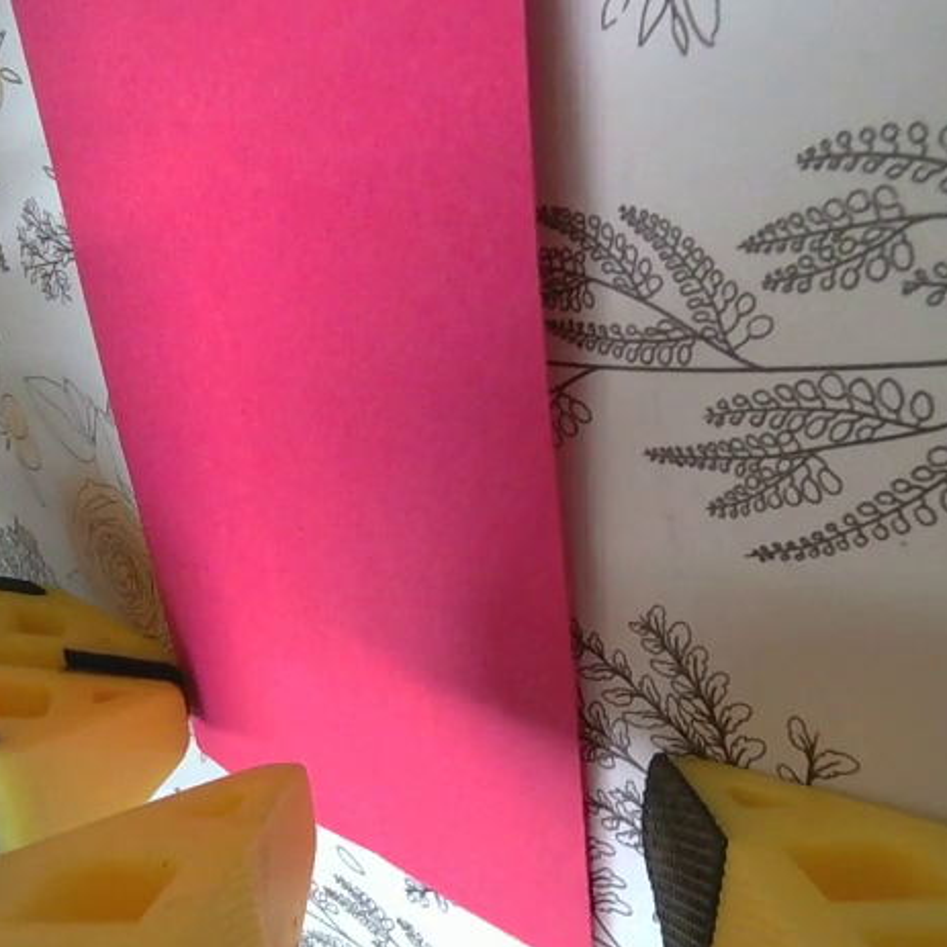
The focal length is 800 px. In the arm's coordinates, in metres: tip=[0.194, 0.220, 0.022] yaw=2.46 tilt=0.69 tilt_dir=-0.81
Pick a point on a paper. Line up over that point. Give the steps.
Paper: at (330, 410)
Where the gripper would land: (539, 747)
Offset right in the image ≈ -0.032 m
Offset up in the image ≈ 0.040 m
Image right, in the arm's axes = (cos(yaw), sin(yaw)) = (cos(2.46), sin(2.46)) = (-0.777, 0.630)
Image up, in the arm's axes = (-sin(yaw), cos(yaw)) = (-0.630, -0.777)
Move = offset right × image right + offset up × image up = -0.032 × (-0.777, 0.630) + 0.040 × (-0.630, -0.777) = (0.000, -0.051) m
New position = tip + move = (0.194, 0.220) + (0.000, -0.051) = (0.194, 0.169) m
Length of the move = √(0.000² + (-0.051)²) = 0.051 m
Lined up before the move (within 0.02 m)? 0.051 ≥ 0.02, so no
